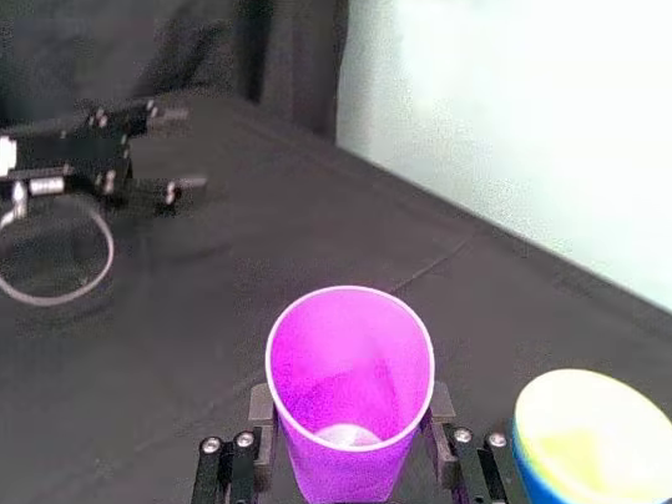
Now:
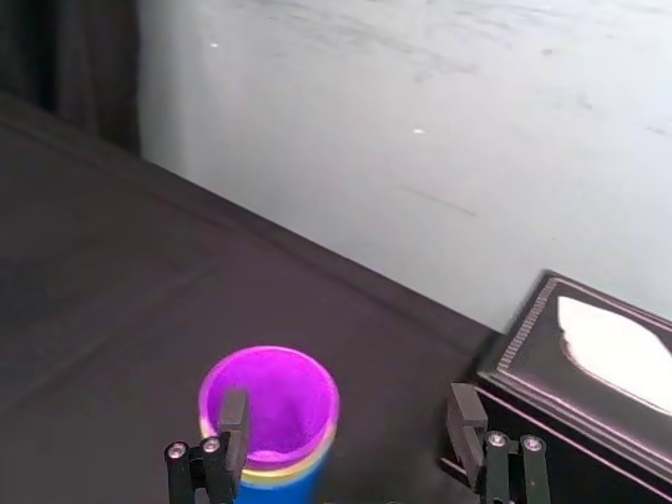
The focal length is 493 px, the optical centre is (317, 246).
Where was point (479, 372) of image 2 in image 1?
out of view
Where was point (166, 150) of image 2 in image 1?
[349, 148]
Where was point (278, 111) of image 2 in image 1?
[480, 111]
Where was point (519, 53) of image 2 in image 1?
out of view
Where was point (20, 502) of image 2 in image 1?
[291, 475]
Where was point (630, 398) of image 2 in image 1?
out of view
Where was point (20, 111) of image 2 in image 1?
[237, 106]
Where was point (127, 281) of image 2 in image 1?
[358, 272]
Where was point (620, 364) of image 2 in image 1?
out of view
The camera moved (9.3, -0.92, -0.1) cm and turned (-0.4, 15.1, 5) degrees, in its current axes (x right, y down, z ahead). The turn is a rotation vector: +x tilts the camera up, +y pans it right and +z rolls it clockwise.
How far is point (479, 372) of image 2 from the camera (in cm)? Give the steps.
Same point in image 1: out of view, so can't triangulate
Depth by eye ≈ 26.7 cm
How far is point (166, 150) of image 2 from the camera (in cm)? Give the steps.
Same point in image 1: (349, 148)
Lens distortion: small
Without the rotation = (349, 148) rotated by (0.4, -15.1, -5) degrees = (209, 146)
Shift in x = 209 − 166 = 43 px
Pixels from centre = 209 − 317 = -108 px
Depth = (focal length × move right − pixels from centre × move ahead) / shift = (493 × 9.3 − (-108) × (-0.1)) / 43 = (4584.9 − 10.8) / 43 = 4574.1 / 43 = 106.4 cm
